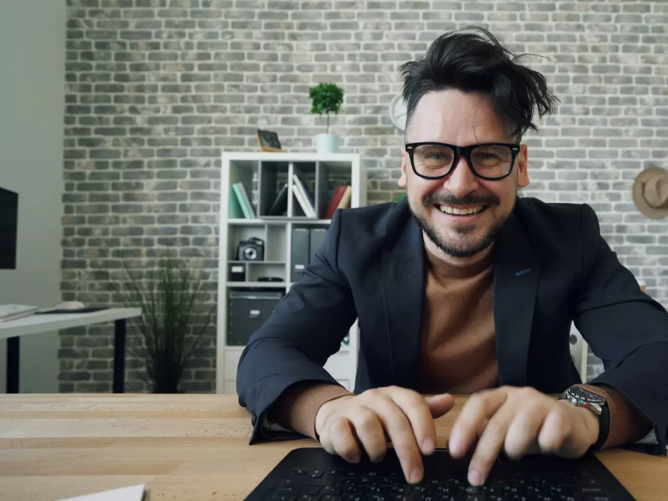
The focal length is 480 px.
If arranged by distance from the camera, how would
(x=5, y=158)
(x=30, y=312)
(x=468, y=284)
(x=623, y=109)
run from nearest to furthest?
(x=468, y=284)
(x=30, y=312)
(x=5, y=158)
(x=623, y=109)

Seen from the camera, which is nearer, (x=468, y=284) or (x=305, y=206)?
(x=468, y=284)

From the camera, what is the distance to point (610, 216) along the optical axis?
3508 millimetres

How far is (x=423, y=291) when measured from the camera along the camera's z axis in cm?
124

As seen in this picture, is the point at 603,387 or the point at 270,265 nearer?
the point at 603,387

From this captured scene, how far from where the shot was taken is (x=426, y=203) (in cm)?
122

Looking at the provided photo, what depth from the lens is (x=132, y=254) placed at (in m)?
3.56

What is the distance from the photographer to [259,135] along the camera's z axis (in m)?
3.19

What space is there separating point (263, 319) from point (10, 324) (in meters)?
1.47

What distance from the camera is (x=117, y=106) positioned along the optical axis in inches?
141

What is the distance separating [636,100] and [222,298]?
129 inches

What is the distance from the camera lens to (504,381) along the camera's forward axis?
1167 mm

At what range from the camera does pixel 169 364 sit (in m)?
3.22

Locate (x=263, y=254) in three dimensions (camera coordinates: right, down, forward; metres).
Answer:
(-0.49, 0.03, 3.33)

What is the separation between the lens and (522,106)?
116 cm

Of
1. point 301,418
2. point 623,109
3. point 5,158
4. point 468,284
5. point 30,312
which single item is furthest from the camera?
point 623,109

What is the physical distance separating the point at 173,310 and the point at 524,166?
2.66 m

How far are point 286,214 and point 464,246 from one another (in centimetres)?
208

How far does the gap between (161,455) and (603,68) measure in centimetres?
396

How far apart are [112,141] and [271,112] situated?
47.5 inches

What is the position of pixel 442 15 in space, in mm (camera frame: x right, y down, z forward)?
(806, -1742, 3547)

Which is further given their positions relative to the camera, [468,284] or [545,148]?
[545,148]

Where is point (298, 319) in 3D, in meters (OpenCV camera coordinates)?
(-0.09, 0.16, 1.15)
